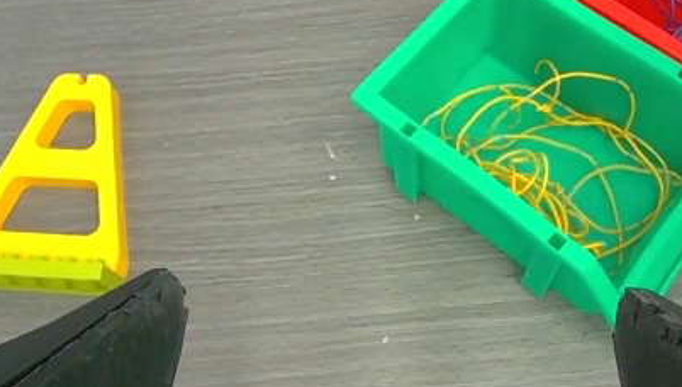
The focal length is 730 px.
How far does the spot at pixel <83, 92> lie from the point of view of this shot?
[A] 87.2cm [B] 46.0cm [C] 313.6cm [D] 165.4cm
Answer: B
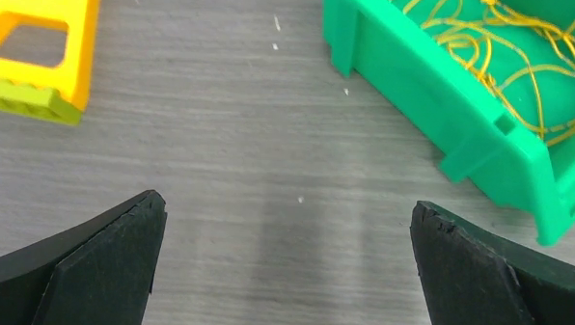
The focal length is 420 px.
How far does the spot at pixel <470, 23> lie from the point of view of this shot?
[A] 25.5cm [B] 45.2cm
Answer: A
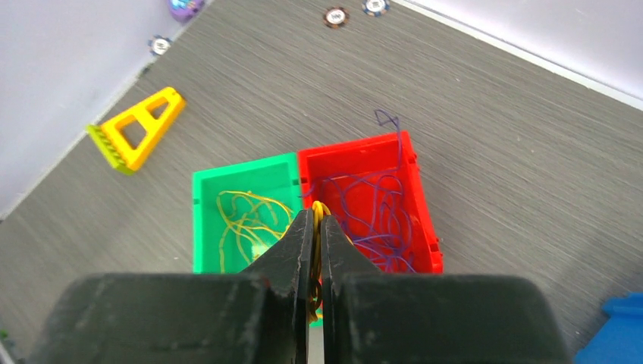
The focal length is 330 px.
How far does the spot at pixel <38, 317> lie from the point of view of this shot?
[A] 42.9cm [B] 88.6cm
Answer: A
